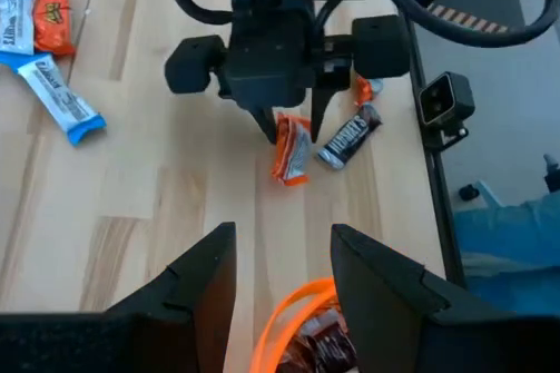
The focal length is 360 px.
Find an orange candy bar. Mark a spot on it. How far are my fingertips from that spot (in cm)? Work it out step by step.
Where the fingertips would meet: pixel (286, 239), depth ≈ 11.0 cm
Orange candy bar: pixel (52, 5), depth ≈ 33.1 cm
Forward = object depth - fingertip depth = 33.1 - 11.0 = 22.1 cm
Right of the fingertips ≈ -19.5 cm
Down from the fingertips ≈ -17.7 cm
Total distance = √(forward² + right² + down²) = √(22.1² + (-19.5)² + (-17.7)²) = 34.4 cm
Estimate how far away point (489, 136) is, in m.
1.615
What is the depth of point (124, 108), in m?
0.325
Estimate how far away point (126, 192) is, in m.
0.298
